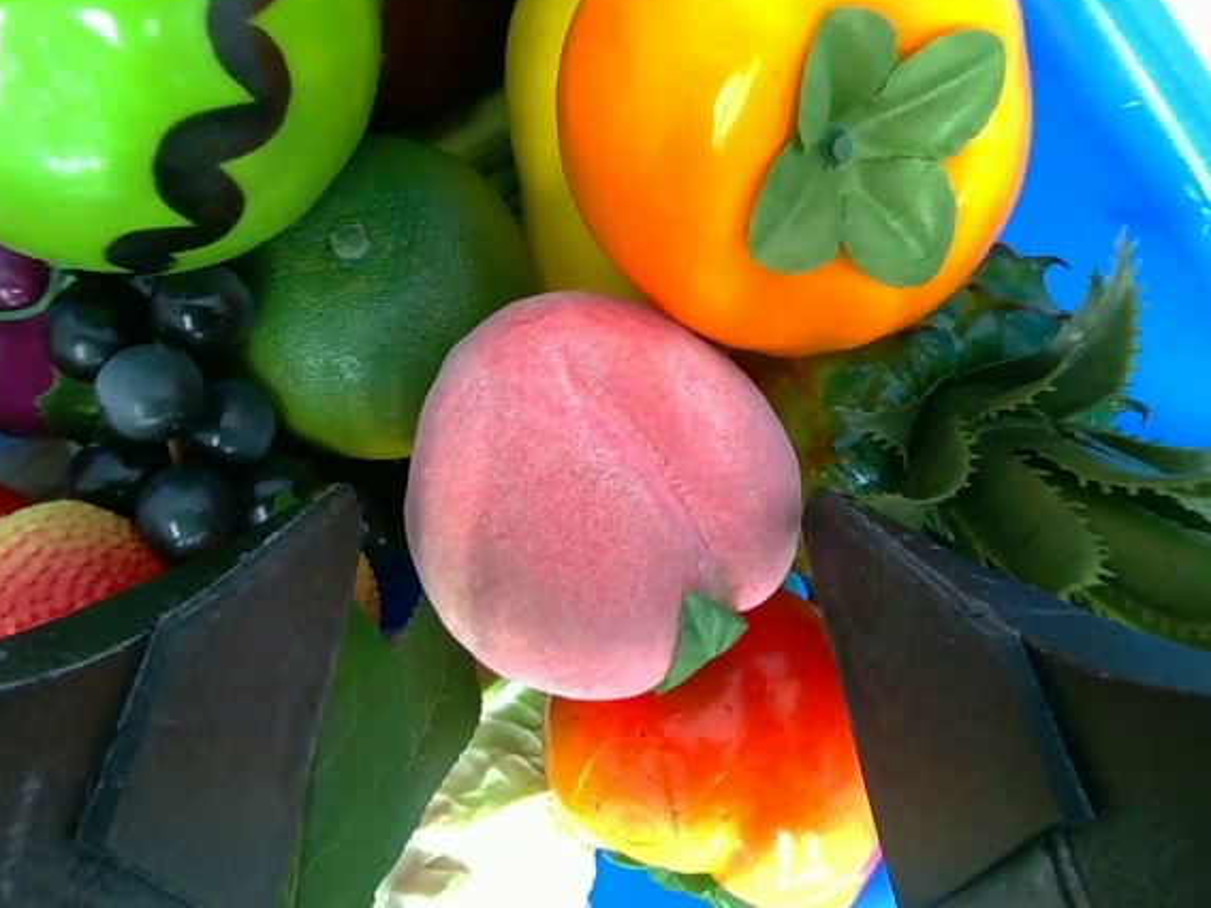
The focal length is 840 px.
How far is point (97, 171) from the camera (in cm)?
11.7
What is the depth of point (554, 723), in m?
0.180
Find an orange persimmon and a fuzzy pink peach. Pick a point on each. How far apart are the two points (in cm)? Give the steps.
Orange persimmon: at (789, 97), depth ≈ 11.9 cm
Fuzzy pink peach: at (603, 492), depth ≈ 13.5 cm
Gap across the image ≈ 6.4 cm
Depth gap = 13.5 - 11.9 = 1.6 cm
Total distance = sqrt(gap across the image^2 + depth gap^2) = sqrt(6.4^2 + 1.6^2) = 6.6 cm
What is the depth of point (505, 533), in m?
0.138
